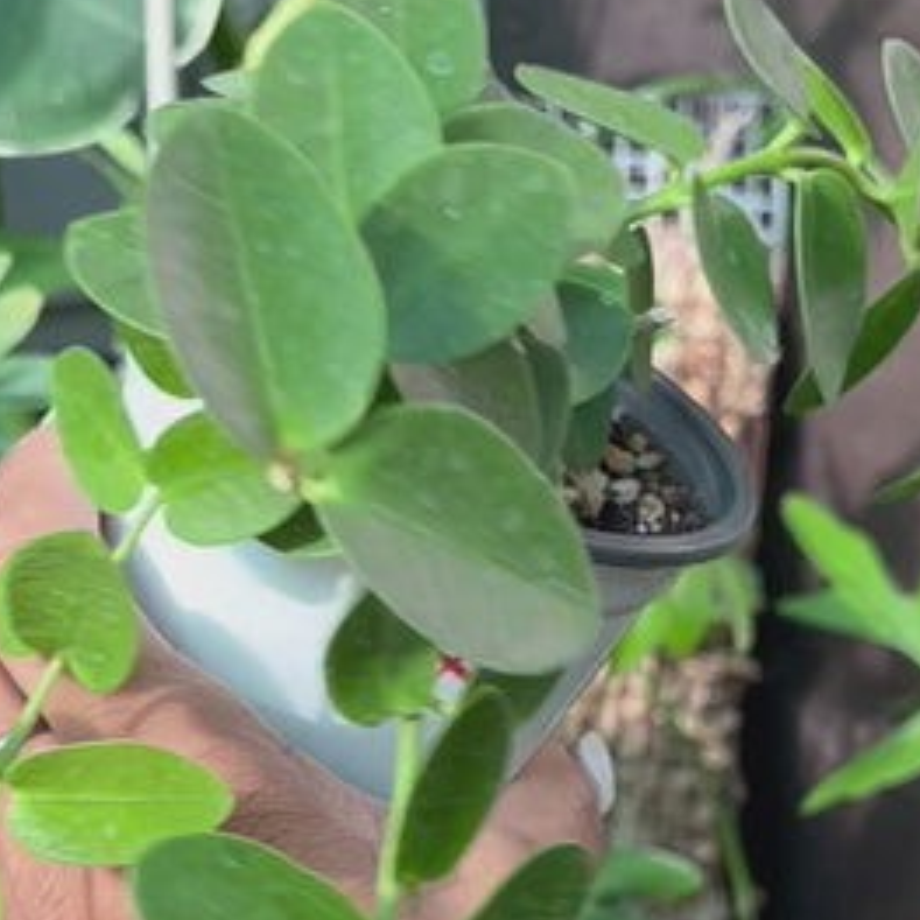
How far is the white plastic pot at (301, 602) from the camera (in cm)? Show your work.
Opposite edges: (133, 547), (734, 547)
True size ≈ 11.8 cm
Size in pixels = 734 - 133 = 601 px
Focal length ≈ 2380 px
Distance from the camera = focal length × true size / size in pixels = 2380 × 11.8 / 601 = 46.7 cm
